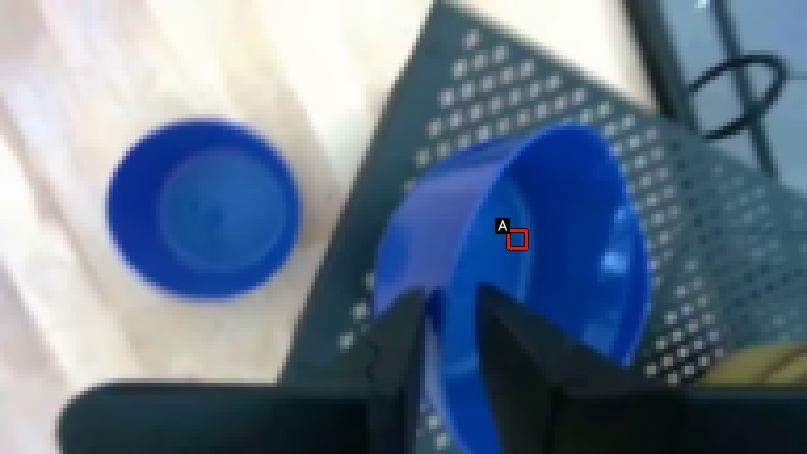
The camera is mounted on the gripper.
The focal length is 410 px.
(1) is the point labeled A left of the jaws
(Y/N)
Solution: N
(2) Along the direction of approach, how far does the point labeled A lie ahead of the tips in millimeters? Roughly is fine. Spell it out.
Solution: sixty-four millimetres
